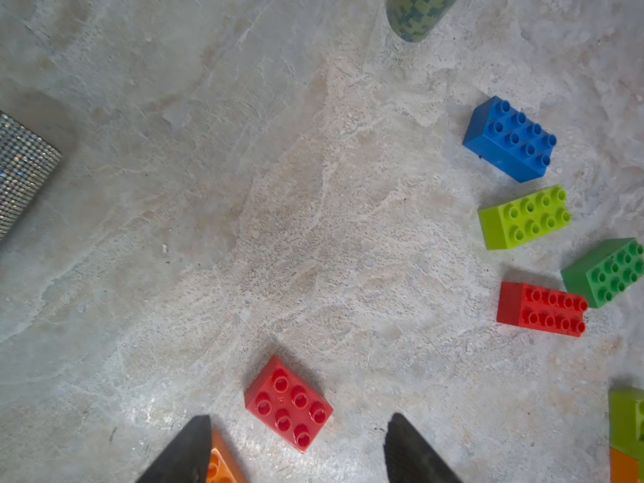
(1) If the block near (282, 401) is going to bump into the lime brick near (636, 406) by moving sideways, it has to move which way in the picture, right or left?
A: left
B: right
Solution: B
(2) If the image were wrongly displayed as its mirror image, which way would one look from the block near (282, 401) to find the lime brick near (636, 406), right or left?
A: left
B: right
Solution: A
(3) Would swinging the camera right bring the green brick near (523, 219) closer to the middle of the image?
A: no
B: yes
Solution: B
